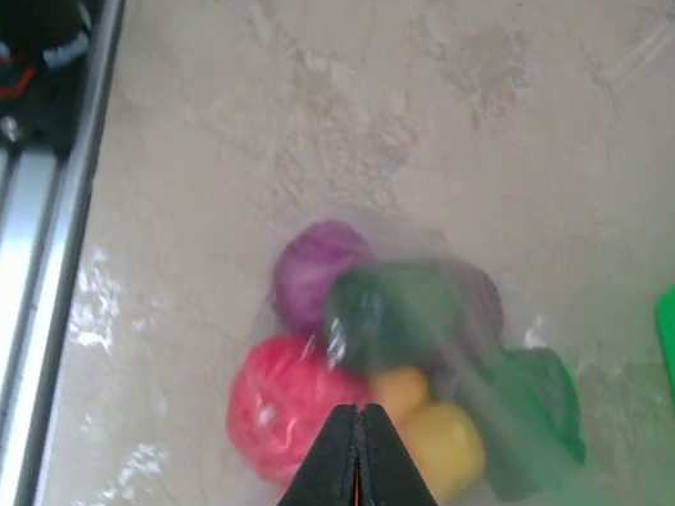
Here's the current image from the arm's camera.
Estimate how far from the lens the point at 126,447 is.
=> 295 mm
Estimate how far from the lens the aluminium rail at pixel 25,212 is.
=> 337 mm
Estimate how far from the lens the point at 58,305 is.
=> 319 mm
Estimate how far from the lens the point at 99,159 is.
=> 363 mm
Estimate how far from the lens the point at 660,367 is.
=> 384 mm
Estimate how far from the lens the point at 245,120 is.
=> 399 mm
